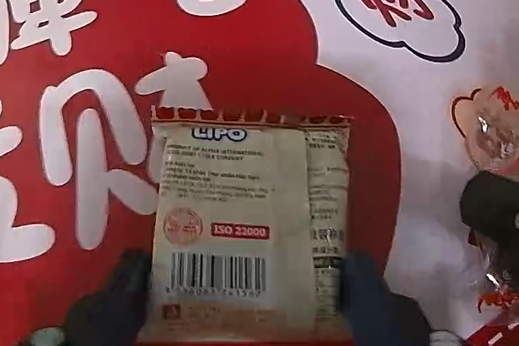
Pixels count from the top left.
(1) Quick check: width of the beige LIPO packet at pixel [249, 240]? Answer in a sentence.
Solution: The span of the beige LIPO packet at pixel [249, 240] from edge to edge is 2.2 inches.
